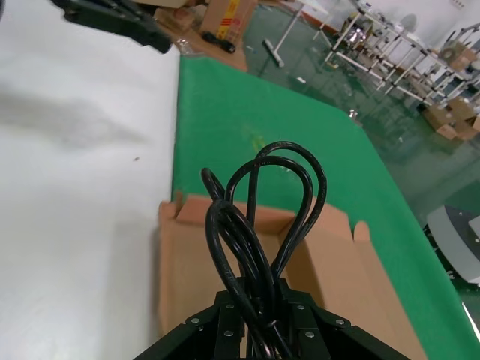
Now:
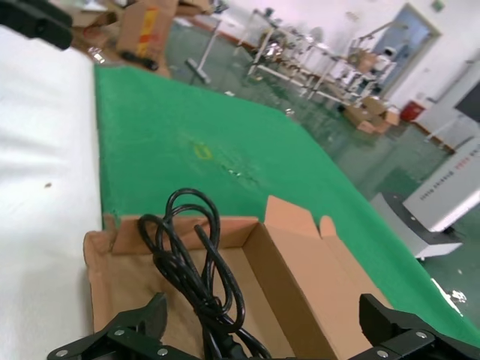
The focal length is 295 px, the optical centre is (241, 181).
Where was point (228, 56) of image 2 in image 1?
[307, 40]
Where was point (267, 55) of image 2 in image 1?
[349, 41]
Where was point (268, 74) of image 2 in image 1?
[346, 62]
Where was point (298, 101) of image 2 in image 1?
[374, 94]
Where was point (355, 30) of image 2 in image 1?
[457, 19]
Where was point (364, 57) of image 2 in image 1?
[460, 52]
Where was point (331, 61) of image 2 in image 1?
[419, 54]
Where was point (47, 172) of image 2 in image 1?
[135, 148]
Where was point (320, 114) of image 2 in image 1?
[396, 111]
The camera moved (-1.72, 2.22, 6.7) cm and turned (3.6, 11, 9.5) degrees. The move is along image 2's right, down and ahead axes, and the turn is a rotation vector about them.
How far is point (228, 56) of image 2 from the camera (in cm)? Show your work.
Same point in image 1: (307, 40)
Lens distortion: small
Corrected for the turn = (307, 40) rotated by (-3.6, -11, -9.5) degrees = (227, 60)
Disparity in y = 60 - 56 = 4 px, too small to triangulate
Depth by eye ≈ 447.1 cm
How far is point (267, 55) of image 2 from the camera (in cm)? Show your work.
Same point in image 1: (349, 41)
Lens distortion: small
Corrected for the turn = (349, 41) rotated by (-3.6, -11, -9.5) degrees = (265, 58)
Disparity in y = 58 - 55 = 3 px, too small to triangulate
Depth by eye ≈ 469.8 cm
